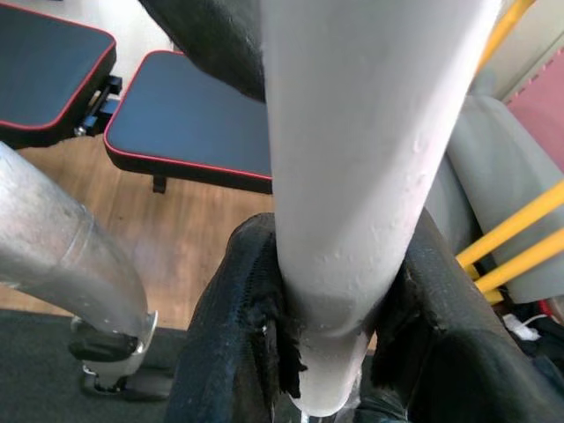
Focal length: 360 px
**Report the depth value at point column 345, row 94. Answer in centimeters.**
5.3 cm

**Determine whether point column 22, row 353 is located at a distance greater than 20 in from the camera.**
yes

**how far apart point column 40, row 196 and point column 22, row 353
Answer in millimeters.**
560 mm

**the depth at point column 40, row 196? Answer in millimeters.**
333 mm

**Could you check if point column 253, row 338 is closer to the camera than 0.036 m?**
no

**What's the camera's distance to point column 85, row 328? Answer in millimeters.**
501 mm

